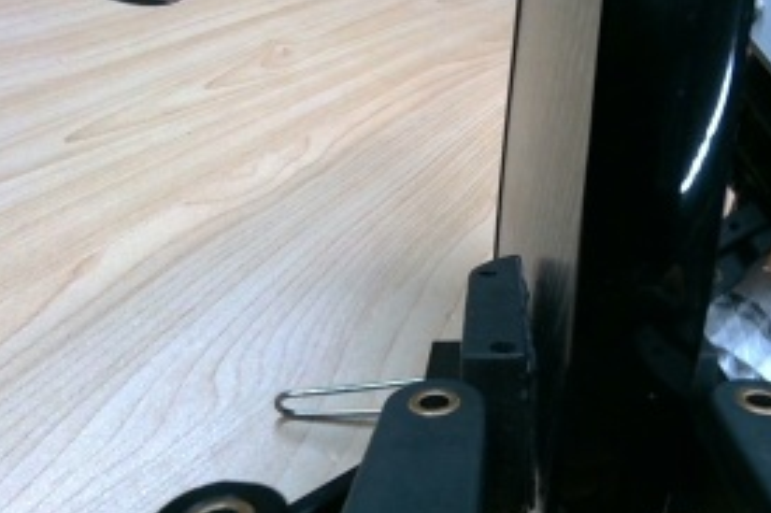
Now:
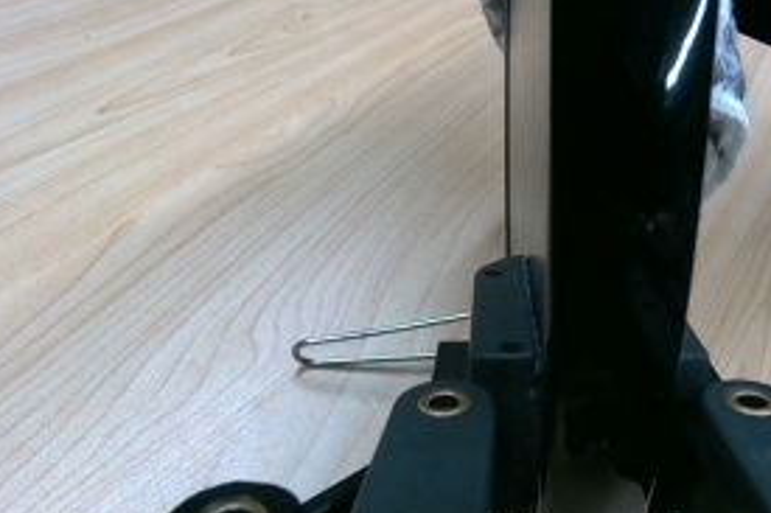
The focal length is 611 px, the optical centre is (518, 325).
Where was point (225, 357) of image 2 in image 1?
[184, 403]
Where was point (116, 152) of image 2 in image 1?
[83, 183]
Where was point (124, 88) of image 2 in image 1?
[96, 116]
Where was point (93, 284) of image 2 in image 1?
[51, 321]
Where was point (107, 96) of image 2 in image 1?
[77, 124]
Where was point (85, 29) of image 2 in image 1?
[58, 52]
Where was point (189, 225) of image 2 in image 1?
[154, 263]
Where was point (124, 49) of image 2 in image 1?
[98, 75]
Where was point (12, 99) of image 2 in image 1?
out of view
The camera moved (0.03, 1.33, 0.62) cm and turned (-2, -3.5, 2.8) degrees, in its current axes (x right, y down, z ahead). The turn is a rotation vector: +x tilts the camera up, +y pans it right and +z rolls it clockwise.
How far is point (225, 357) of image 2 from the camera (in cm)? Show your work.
Same point in image 1: (184, 403)
Lens distortion: small
With the camera's turn undone = (184, 403) rotated by (2, 3.5, -2.8) degrees = (236, 394)
Shift in y = 394 - 357 = 37 px
Pixels from centre = 394 - 325 = 69 px
Depth = (focal length * move down - pixels from centre * move ahead) / shift = (611 * 1.33 - 69 * 0.62) / 37 = (812.63 - 42.78) / 37 = 769.85 / 37 = 20.8 cm
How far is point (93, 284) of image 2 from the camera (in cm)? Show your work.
Same point in image 1: (51, 321)
Lens distortion: small
With the camera's turn undone = (51, 321) rotated by (2, 3.5, -2.8) degrees = (107, 321)
Shift in y = 321 - 284 = 37 px
Pixels from centre = 321 - 325 = -4 px
Depth = (focal length * move down - pixels from centre * move ahead) / shift = (611 * 1.33 - (-4) * 0.62) / 37 = (812.63 - (-2.48)) / 37 = 815.11 / 37 = 22.0 cm
